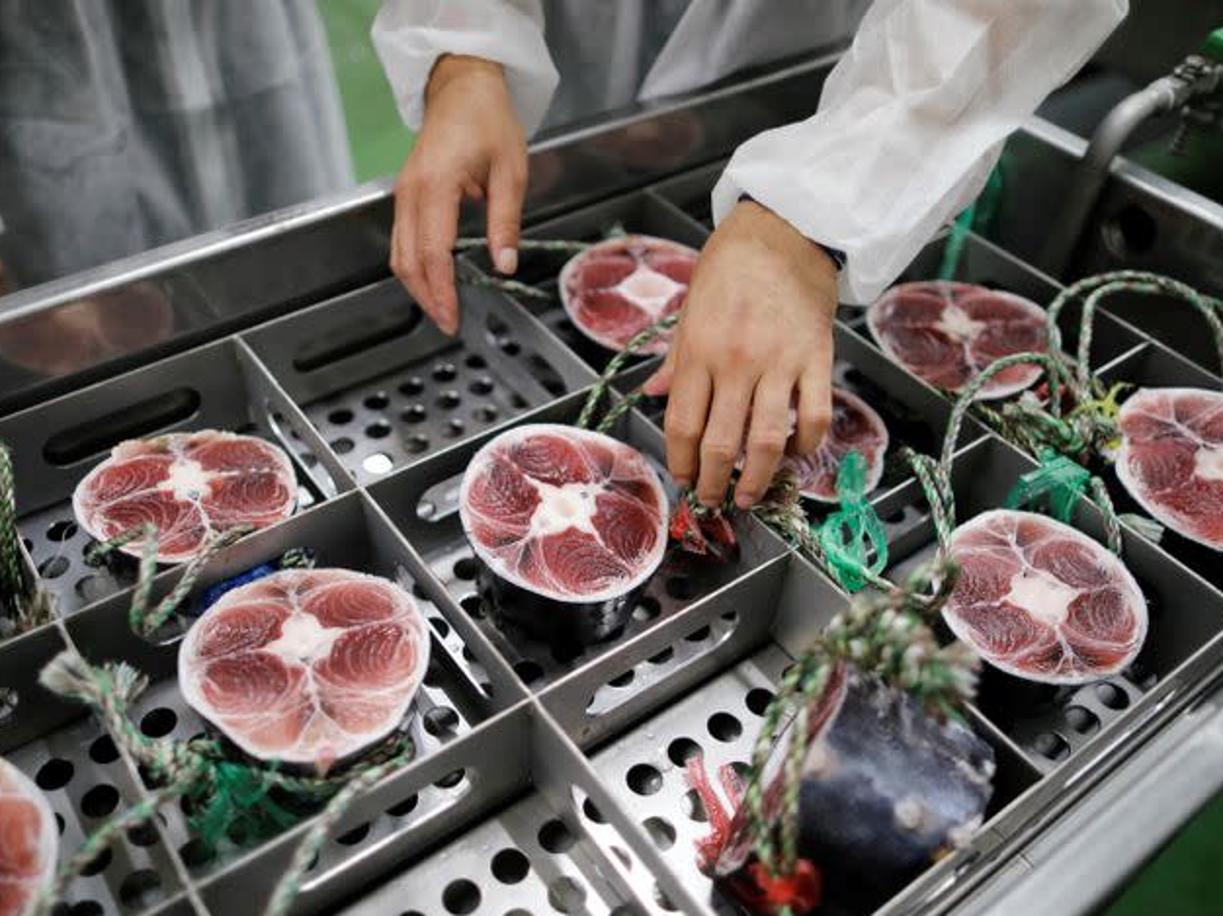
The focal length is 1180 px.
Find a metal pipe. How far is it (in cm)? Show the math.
Pixel: (1102, 165)
Endpoints: (1042, 266), (1169, 75)
Size in pixels = √((1169 - 1042)² + (266 - 75)²) = 229 px
Actual size ≈ 16.0 cm
Depth = focal length · actual size / size in pixels = 1180 · 16.0 / 229 = 82.4 cm
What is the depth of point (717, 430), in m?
0.648
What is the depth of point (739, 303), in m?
0.676
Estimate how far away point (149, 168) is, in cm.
102.8
